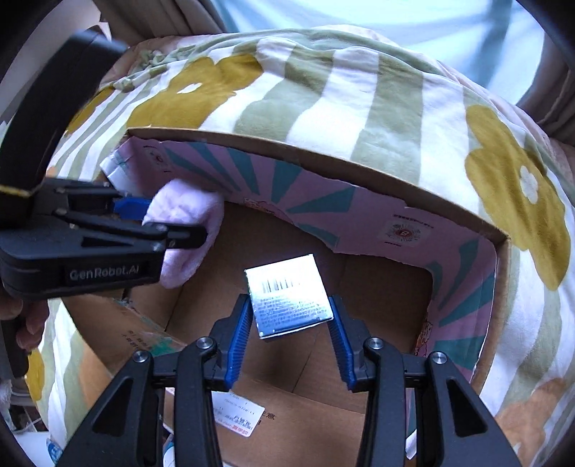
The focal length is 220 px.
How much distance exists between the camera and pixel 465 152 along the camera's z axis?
0.188 metres

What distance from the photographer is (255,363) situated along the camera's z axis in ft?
0.556

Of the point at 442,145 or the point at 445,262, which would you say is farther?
the point at 442,145

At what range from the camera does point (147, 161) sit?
18.3 cm

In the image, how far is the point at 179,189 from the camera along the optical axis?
15.5 centimetres

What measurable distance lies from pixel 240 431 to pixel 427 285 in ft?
0.591

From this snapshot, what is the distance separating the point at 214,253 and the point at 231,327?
134mm

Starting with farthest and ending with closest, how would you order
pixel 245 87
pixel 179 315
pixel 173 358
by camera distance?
pixel 245 87
pixel 179 315
pixel 173 358

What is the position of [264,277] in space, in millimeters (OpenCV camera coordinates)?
(-12, 16, 106)

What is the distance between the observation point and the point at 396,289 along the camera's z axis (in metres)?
0.169

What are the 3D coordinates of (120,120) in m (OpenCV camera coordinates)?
(-0.351, -0.262, 0.303)

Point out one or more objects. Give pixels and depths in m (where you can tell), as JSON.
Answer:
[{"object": "window", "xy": [377, 21]}, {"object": "blue box", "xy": [287, 291], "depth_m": 0.103}]

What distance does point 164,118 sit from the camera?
10.21 inches

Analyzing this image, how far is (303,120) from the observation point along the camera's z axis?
213 millimetres

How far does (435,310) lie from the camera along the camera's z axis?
14.2 centimetres

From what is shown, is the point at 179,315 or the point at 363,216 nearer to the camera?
the point at 363,216

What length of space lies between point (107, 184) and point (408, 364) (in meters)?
0.256

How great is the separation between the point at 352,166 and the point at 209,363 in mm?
107
